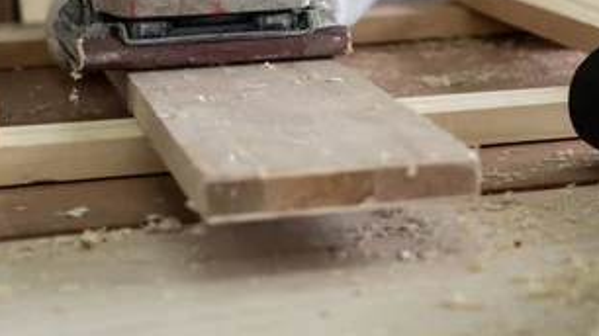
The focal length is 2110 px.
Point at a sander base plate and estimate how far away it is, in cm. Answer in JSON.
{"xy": [196, 38], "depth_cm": 81.1}
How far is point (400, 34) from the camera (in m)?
0.994
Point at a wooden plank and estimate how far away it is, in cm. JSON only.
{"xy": [365, 32], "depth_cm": 98.0}
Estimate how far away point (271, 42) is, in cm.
81.6
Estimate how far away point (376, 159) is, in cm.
66.4
